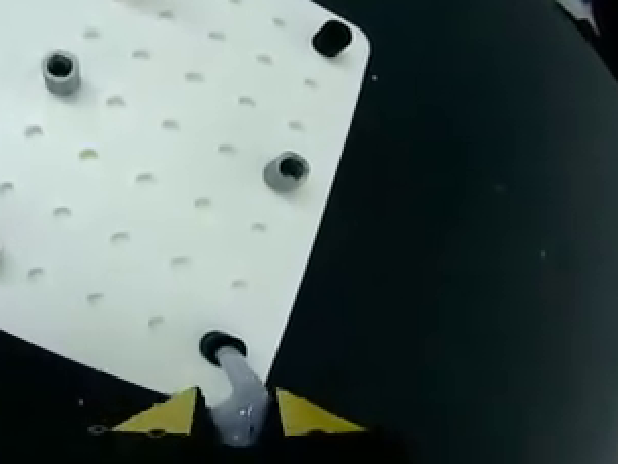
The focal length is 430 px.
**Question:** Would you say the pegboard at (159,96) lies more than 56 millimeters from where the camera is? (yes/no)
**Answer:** Yes

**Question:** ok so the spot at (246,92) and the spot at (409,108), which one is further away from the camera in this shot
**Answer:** The spot at (409,108)

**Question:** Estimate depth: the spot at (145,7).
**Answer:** 130 millimeters

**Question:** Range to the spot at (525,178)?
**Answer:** 223 millimeters

